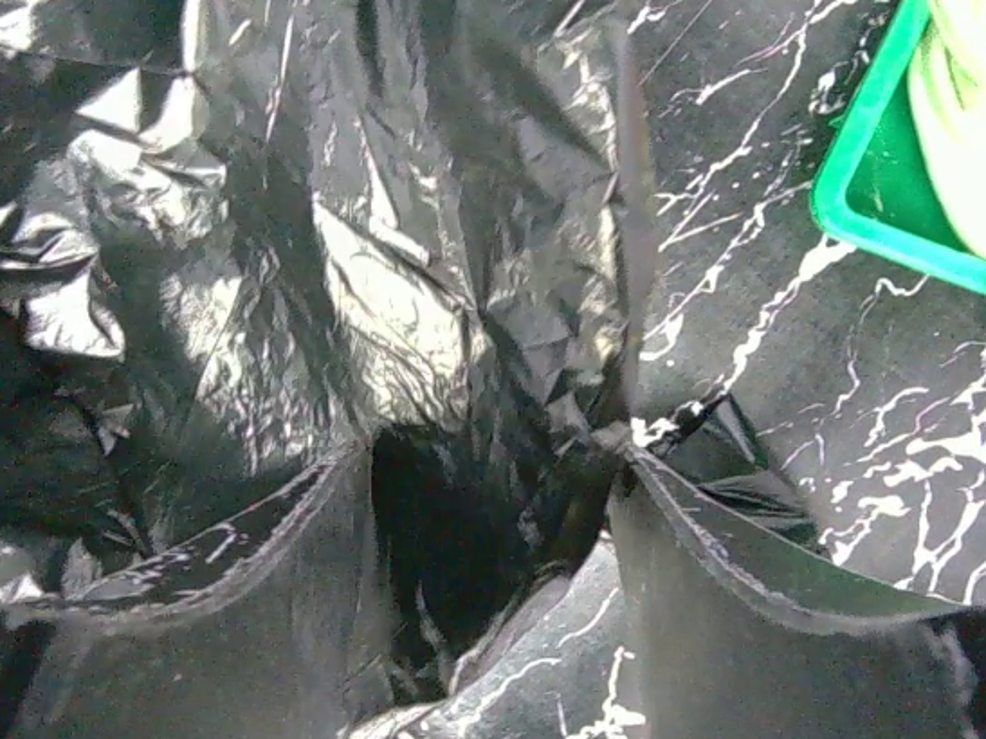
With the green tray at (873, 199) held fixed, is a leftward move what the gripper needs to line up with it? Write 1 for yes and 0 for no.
0
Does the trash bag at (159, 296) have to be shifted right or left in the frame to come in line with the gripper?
Right
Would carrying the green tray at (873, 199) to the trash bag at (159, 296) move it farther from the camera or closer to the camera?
Closer
